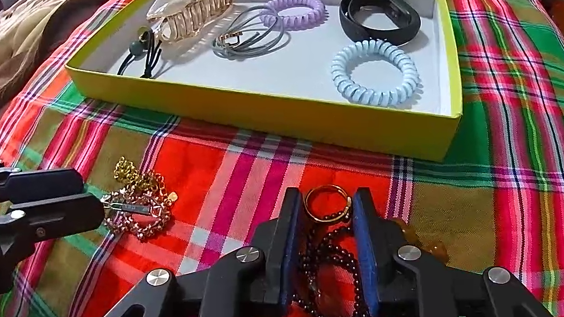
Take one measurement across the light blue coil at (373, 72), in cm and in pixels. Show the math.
True size ≈ 5.3 cm
Edges: (331, 68), (419, 77)
Apparent size = √((419 - 331)² + (77 - 68)²) = 88 px
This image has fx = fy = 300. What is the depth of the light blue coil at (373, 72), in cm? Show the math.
Depth = focal length × true size / apparent size = 300 × 5.3 / 88 = 18.1 cm
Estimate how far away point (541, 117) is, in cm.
15.4
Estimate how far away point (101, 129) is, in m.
0.163
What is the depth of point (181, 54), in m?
0.207
